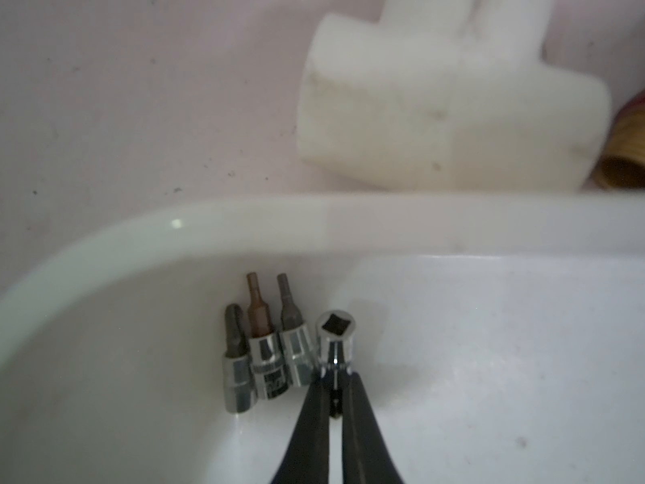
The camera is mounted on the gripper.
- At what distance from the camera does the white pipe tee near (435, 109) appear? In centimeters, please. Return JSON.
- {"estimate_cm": 5.3}
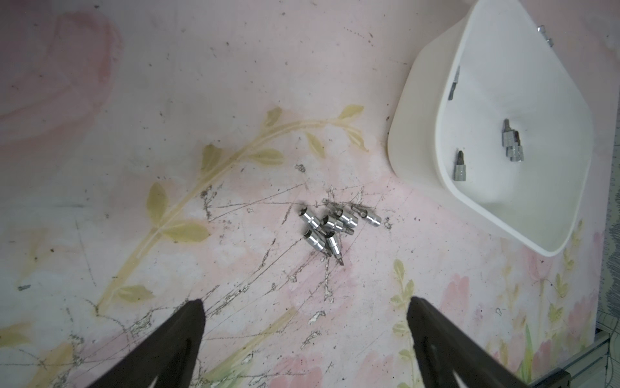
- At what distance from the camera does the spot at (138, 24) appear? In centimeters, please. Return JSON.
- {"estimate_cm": 13.9}
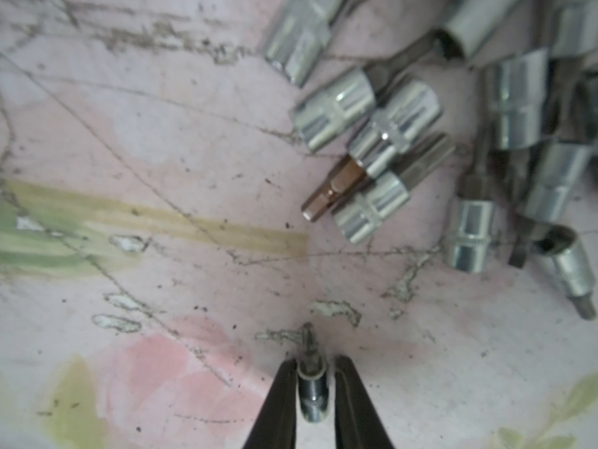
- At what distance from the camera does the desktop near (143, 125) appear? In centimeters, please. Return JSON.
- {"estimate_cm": 6.8}
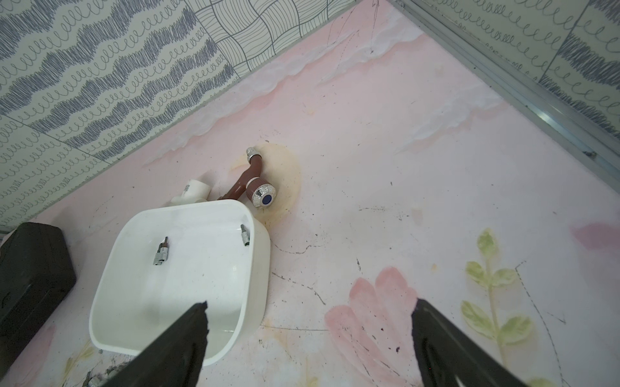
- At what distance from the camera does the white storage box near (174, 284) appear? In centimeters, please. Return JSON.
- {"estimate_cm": 33.5}
